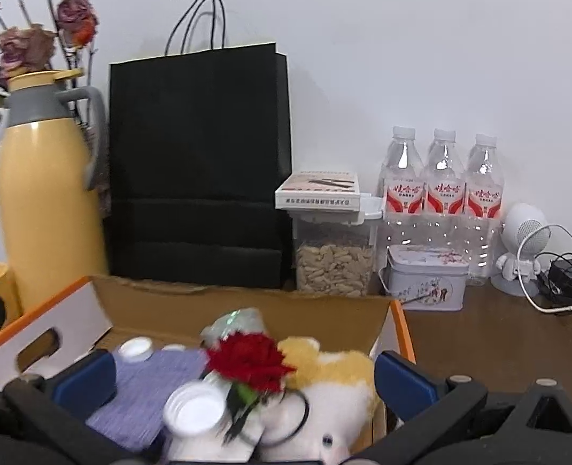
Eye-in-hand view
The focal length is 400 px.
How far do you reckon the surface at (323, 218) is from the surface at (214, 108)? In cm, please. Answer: 19.6
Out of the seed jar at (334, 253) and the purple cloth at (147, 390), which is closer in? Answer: purple cloth
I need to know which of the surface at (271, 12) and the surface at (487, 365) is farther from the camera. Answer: surface at (271, 12)
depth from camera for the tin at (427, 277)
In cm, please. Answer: 47.6
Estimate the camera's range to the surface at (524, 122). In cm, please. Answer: 52.7
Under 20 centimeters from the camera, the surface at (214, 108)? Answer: No
